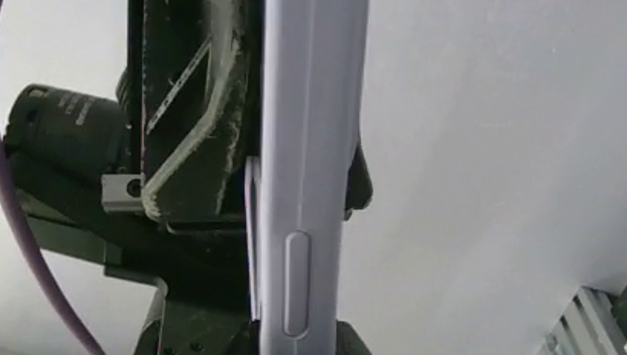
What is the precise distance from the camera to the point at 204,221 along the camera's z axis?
18.3 centimetres

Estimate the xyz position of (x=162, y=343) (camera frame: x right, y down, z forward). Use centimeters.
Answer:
(-6.9, 7.5, 29.3)

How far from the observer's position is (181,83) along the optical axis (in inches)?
6.59

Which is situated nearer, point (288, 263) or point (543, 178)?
point (288, 263)

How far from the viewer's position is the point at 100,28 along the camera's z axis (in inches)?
23.50

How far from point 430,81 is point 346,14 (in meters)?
0.534

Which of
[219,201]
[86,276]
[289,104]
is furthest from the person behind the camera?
[86,276]

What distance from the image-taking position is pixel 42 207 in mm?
276

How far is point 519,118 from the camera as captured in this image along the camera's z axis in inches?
24.52

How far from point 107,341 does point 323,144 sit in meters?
0.737

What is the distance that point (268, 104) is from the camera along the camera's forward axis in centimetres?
9.3

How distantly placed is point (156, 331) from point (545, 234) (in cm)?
49.0

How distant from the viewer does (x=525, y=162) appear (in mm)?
643

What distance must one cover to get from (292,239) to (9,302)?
0.742 meters

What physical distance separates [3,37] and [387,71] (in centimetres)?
34.6

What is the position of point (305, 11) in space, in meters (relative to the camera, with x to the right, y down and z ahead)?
(-0.001, -0.021, 0.088)

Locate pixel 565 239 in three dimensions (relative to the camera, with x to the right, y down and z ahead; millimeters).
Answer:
(258, 65, 679)

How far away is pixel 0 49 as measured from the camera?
1.996 ft

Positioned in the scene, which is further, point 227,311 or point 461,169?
point 461,169

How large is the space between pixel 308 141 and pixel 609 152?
0.609 metres

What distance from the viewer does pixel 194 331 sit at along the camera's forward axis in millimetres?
287

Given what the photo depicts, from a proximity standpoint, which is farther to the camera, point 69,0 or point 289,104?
point 69,0

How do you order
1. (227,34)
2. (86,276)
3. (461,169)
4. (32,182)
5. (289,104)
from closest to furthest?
(289,104), (227,34), (32,182), (461,169), (86,276)
